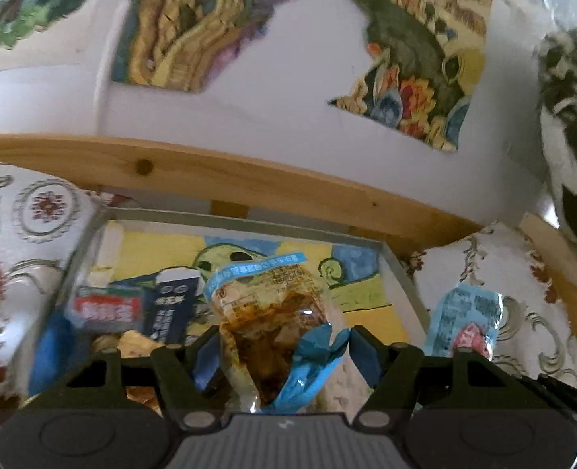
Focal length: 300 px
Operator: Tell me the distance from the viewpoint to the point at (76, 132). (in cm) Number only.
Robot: 31.0
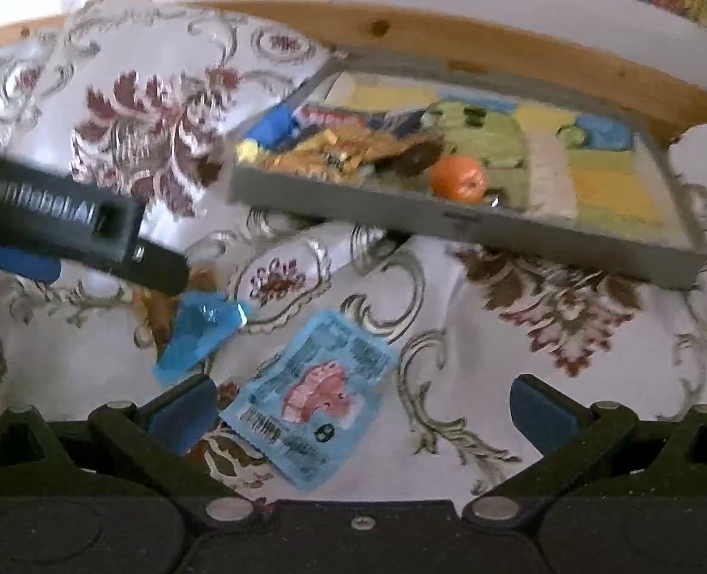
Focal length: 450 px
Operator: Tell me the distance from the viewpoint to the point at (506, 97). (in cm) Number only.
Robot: 45.3
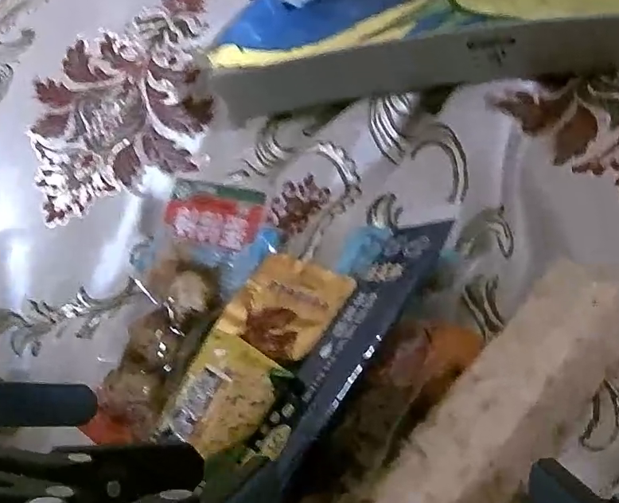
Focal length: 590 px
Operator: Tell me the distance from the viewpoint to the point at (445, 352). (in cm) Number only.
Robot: 20.8
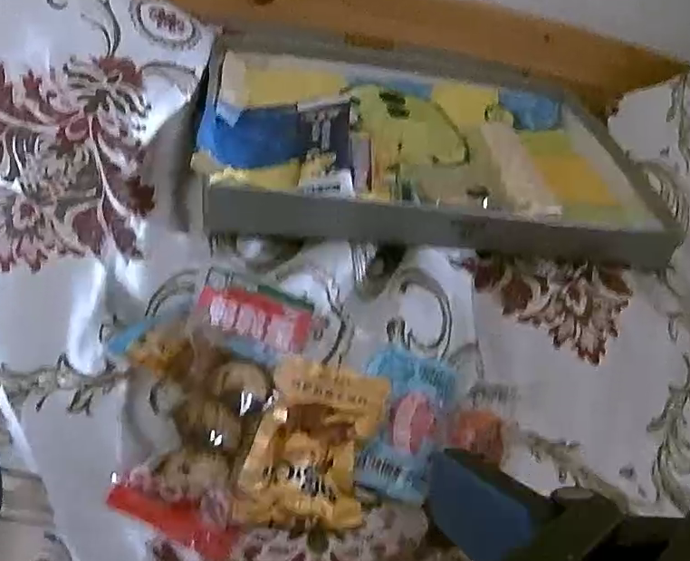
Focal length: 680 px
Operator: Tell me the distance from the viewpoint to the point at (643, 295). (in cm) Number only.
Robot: 45.0
